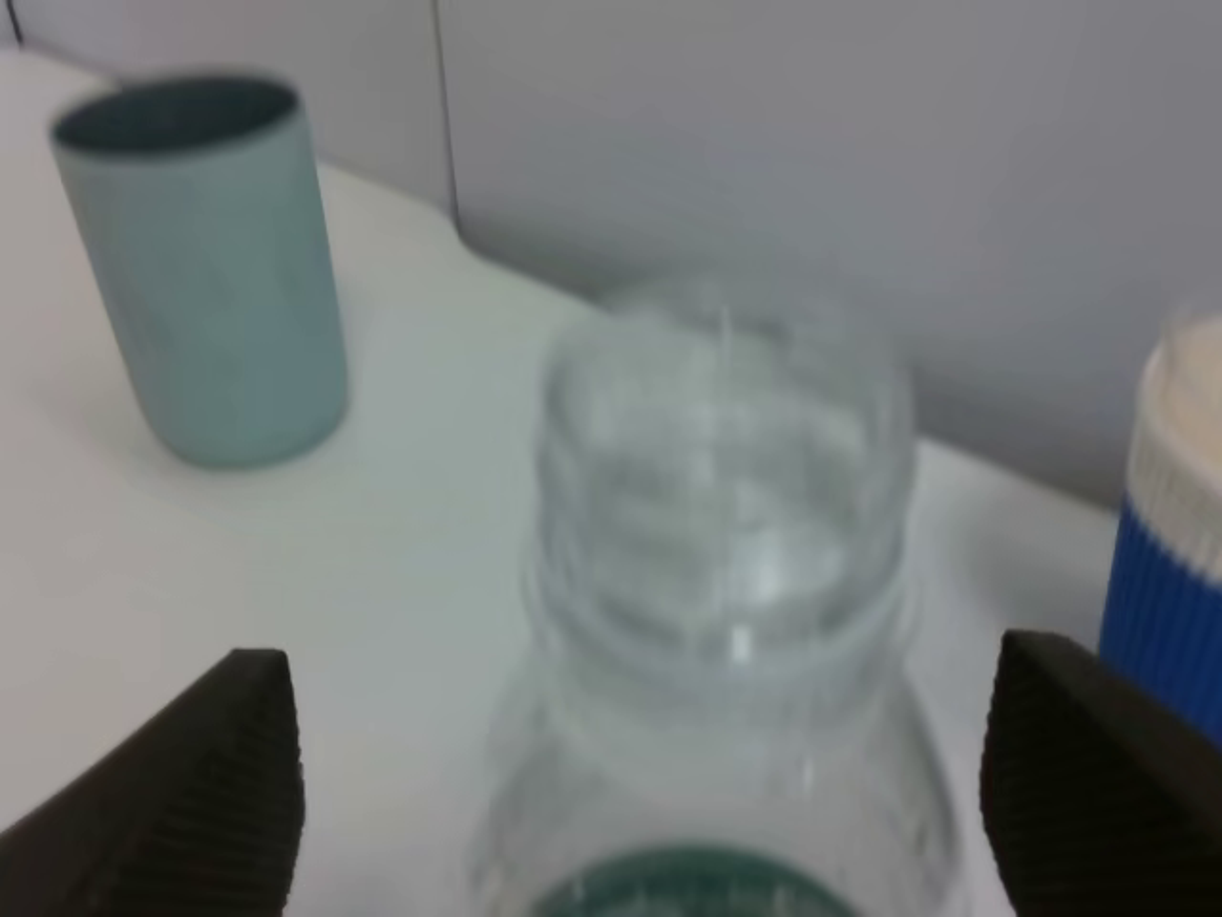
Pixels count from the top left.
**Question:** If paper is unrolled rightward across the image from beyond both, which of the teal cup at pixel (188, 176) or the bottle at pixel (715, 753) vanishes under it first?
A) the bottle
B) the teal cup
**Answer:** B) the teal cup

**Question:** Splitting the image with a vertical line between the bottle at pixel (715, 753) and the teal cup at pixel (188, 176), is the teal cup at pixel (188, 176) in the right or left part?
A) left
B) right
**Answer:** A) left

